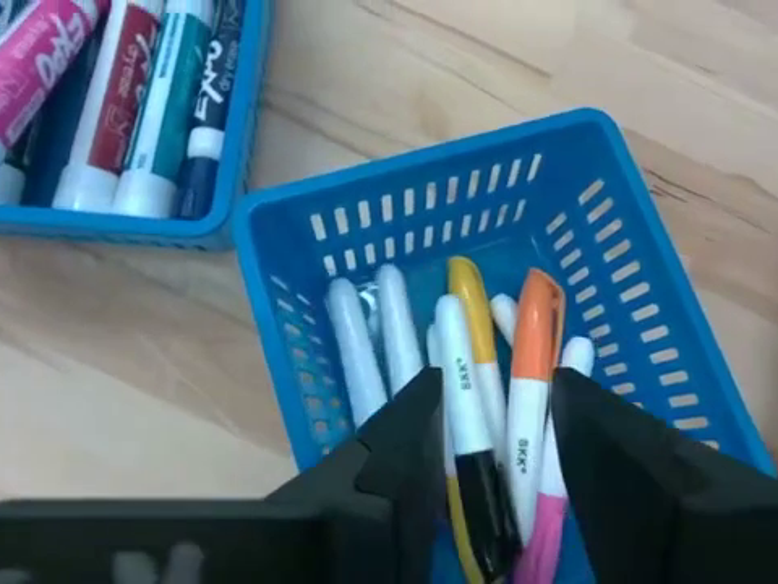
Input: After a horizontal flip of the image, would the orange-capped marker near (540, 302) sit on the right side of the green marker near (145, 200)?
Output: no
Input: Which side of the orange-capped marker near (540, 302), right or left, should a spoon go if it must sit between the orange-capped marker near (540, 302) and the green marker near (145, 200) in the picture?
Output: left
